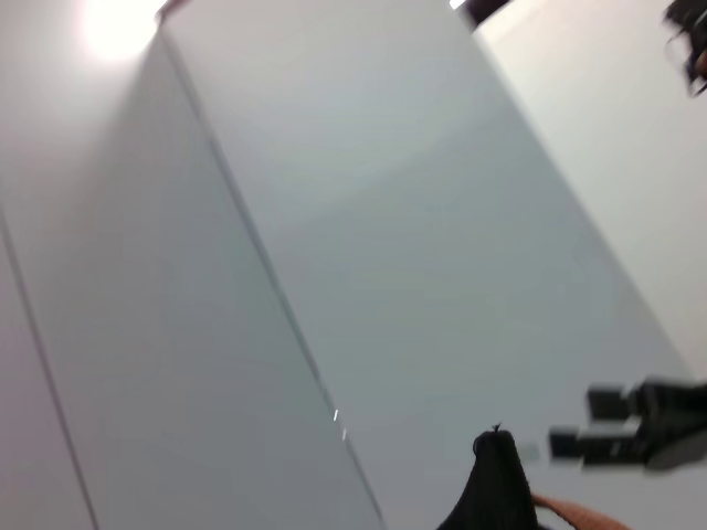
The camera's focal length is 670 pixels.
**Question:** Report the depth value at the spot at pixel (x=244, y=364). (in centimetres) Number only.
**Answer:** 77.2

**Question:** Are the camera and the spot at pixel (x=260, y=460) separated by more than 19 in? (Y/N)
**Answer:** Y

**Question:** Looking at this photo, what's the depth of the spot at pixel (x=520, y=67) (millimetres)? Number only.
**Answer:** 2956

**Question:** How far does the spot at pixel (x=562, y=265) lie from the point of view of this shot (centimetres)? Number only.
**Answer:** 78.1

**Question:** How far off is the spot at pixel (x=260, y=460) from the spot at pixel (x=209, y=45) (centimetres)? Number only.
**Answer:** 63.1

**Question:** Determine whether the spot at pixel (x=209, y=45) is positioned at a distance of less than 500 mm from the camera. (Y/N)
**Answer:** N

